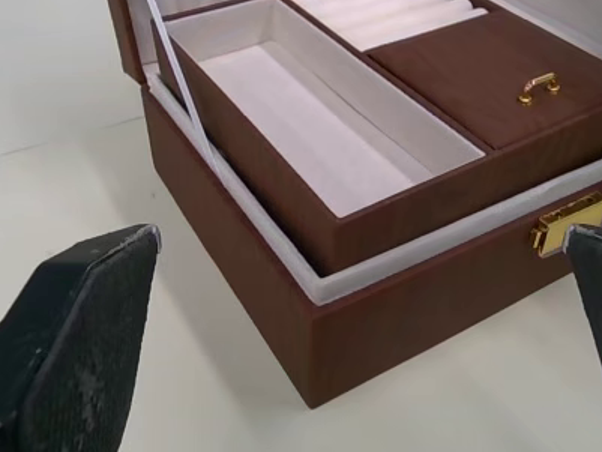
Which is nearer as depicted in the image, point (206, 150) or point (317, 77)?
point (206, 150)

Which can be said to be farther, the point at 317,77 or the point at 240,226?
the point at 317,77

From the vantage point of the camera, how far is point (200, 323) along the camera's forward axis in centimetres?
24.6

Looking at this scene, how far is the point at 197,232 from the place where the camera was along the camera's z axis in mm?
283

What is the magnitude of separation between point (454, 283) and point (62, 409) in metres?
0.169

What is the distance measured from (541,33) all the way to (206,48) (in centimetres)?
16.6

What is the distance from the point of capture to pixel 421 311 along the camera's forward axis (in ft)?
0.702

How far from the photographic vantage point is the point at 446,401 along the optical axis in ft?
0.716

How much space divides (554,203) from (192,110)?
145 millimetres

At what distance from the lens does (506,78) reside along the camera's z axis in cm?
24.7

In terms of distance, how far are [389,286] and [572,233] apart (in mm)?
97

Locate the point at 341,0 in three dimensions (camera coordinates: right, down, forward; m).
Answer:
(0.022, -0.121, 0.310)

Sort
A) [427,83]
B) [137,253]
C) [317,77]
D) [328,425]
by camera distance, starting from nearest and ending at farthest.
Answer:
[137,253]
[328,425]
[427,83]
[317,77]

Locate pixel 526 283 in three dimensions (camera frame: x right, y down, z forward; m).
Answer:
(0.094, 0.024, 0.245)

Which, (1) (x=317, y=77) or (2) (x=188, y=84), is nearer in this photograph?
(2) (x=188, y=84)

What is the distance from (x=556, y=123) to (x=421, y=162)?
0.176 ft

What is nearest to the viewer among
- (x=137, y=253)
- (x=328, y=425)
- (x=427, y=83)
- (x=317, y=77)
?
(x=137, y=253)

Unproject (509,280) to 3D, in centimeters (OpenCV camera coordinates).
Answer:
(8.3, 2.1, 23.5)

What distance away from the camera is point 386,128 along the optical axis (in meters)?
0.253

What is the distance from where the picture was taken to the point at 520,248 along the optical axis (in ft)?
0.734

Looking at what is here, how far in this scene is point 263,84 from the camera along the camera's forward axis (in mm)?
285

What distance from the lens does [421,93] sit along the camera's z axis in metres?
0.243
